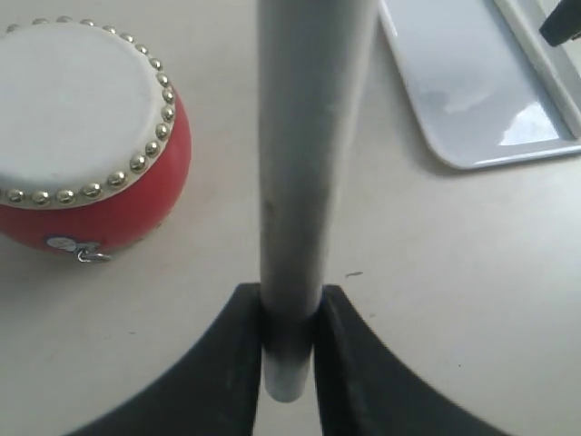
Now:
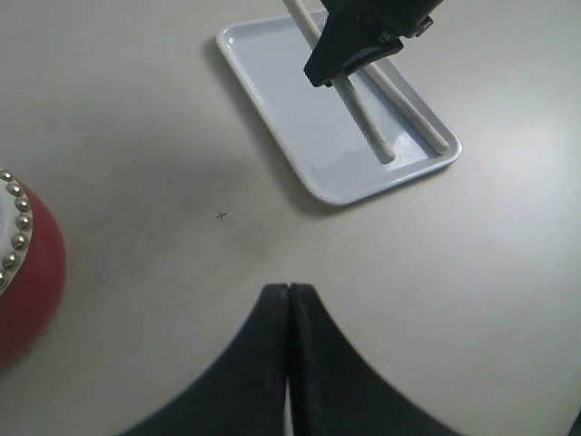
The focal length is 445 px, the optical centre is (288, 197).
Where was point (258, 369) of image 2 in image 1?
on the gripper
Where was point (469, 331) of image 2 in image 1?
[569, 327]
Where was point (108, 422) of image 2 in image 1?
[201, 320]
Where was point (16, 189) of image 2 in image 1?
[165, 80]
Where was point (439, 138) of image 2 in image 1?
[579, 119]
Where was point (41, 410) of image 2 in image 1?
[144, 294]
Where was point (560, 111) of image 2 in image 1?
out of view
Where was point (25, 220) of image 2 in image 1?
[170, 112]
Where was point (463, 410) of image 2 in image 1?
[546, 402]
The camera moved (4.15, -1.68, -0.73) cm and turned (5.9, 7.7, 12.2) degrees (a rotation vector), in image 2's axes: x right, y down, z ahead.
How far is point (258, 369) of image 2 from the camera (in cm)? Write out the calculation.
Match in image 1: it moves with the camera, so can't triangulate
Depth ≈ 7.6 cm
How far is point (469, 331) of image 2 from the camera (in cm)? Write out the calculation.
Match in image 1: (569, 327)
Lens distortion: small
Corrected for the turn = (569, 327) rotated by (-5.9, -7.7, -12.2) degrees = (522, 312)
Parallax in x = 522 - 469 = 53 px
Pixels from centre = 522 - 288 = 234 px
Depth = (focal length × move right - pixels from centre × move ahead) / parallax = (445 × 4.15 - 234 × (-0.73)) / 53 = (1846.75 - (-170.82)) / 53 = 2017.57 / 53 = 38.1 cm
